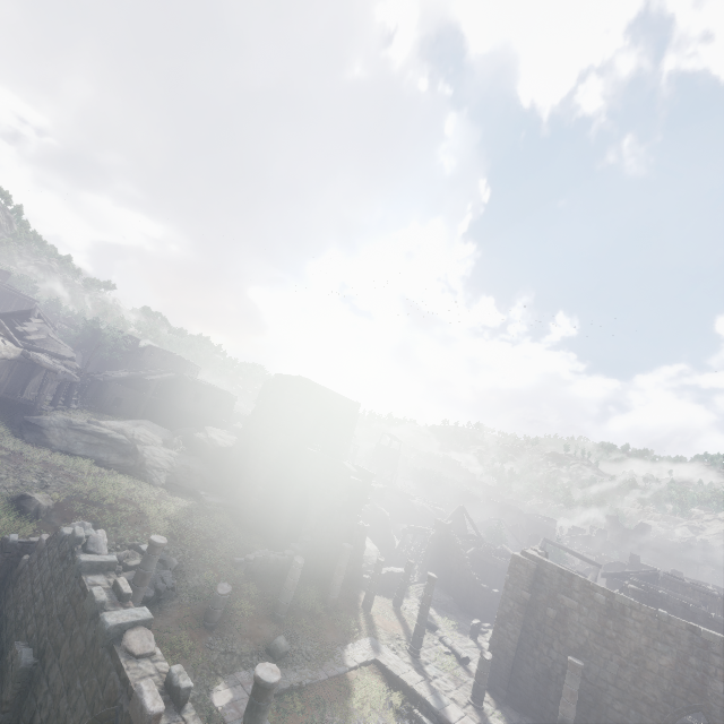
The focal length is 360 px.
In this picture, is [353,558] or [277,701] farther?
[353,558]

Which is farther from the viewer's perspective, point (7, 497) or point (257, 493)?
point (257, 493)

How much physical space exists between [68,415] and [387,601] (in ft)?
84.3

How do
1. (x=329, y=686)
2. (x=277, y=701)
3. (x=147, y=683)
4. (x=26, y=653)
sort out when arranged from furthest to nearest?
(x=329, y=686) → (x=277, y=701) → (x=26, y=653) → (x=147, y=683)

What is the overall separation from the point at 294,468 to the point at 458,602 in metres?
18.3

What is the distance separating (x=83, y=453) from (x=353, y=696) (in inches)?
795

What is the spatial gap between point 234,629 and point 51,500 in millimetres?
9876

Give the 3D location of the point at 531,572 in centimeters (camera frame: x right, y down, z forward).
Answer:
(892, 1113, 1909)

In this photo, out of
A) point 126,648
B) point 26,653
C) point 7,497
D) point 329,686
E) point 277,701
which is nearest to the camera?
point 126,648

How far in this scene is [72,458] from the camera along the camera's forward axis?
20891 millimetres

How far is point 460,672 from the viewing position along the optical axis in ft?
62.3

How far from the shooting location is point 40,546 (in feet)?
34.3

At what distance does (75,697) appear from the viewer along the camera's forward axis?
21.4 feet

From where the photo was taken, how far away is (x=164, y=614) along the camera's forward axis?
13.8m

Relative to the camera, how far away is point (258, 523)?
24047mm

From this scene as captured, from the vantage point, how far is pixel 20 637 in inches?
351

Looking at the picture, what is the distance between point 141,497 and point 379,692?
15.4 m

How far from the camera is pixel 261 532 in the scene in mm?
24109

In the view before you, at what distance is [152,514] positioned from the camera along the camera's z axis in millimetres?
18562

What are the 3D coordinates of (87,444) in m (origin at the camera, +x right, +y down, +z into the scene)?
(-17.54, 5.24, 23.14)

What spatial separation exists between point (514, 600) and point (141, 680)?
19.2 m

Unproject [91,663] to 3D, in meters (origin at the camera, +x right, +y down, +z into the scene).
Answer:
(-4.91, 5.46, 6.56)

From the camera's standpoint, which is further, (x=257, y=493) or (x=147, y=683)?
(x=257, y=493)
